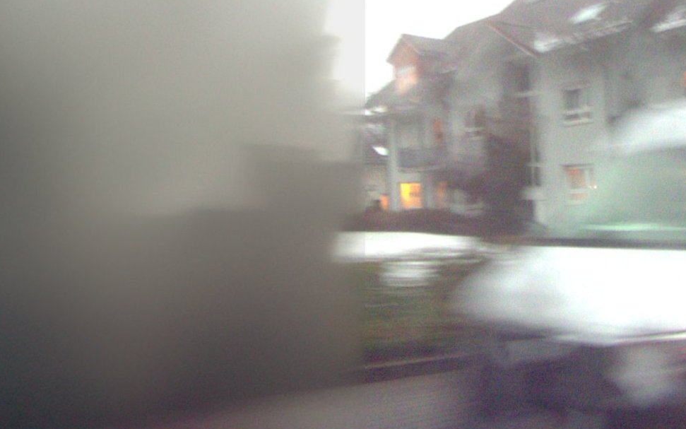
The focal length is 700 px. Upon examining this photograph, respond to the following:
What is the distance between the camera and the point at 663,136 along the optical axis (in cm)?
462

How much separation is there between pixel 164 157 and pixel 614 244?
770 cm

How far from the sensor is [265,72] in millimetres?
11080

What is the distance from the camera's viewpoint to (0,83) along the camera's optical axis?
372 inches

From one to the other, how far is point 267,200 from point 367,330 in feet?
16.5

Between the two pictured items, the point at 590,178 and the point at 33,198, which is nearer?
the point at 590,178

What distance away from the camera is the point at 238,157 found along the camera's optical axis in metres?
10.9

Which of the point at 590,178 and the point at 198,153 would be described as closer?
the point at 590,178

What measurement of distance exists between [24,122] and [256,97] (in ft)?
10.1

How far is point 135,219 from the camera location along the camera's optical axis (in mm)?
10163

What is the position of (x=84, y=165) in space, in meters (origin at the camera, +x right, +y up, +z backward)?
(-3.34, 0.62, -9.89)

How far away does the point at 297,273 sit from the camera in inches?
273

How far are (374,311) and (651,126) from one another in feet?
10.0

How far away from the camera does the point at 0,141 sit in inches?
372

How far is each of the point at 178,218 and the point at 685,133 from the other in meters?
7.56

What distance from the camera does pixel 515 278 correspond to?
409 centimetres

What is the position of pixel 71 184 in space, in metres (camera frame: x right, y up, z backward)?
(-3.53, 0.37, -9.99)

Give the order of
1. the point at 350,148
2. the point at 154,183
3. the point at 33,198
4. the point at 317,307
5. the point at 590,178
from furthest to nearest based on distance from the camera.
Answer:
the point at 350,148 → the point at 154,183 → the point at 33,198 → the point at 317,307 → the point at 590,178

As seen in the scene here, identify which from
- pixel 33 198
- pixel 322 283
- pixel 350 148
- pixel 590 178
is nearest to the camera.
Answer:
pixel 590 178

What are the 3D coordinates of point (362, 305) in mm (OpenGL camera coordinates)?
(202, -837, -6726)

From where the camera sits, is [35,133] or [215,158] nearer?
[35,133]

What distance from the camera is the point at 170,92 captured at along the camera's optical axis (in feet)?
34.2

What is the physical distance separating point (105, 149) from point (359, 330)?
17.2 ft
